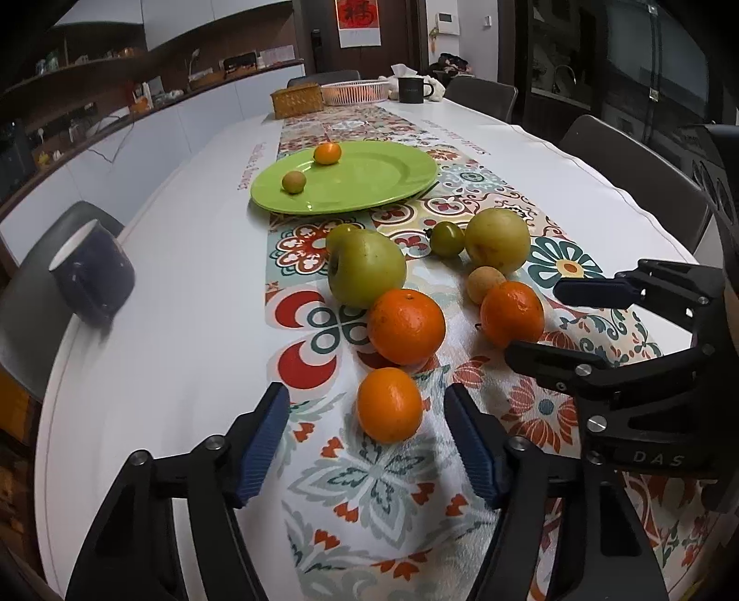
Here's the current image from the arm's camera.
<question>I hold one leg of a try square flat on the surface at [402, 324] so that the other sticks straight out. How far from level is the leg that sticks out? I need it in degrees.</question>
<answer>62</answer>
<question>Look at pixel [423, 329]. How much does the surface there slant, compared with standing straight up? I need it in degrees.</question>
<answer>52</answer>
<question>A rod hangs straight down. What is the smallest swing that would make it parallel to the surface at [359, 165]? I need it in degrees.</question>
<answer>87</answer>
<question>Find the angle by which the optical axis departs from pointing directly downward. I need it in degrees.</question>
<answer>42</answer>
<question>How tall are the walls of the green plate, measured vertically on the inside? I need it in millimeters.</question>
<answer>16</answer>
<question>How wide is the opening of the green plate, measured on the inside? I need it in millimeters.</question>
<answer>193</answer>
